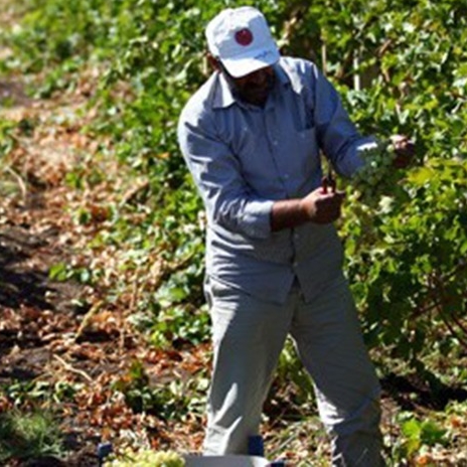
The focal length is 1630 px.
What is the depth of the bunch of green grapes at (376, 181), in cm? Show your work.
Edge pixels: (377, 141), (377, 212)
Physical size ≈ 21.0 cm
Size in the image = 212 - 141 = 71 px
Distance from the camera = focal length × physical size / size in the image = 1630 × 21.0 / 71 = 482.1 cm
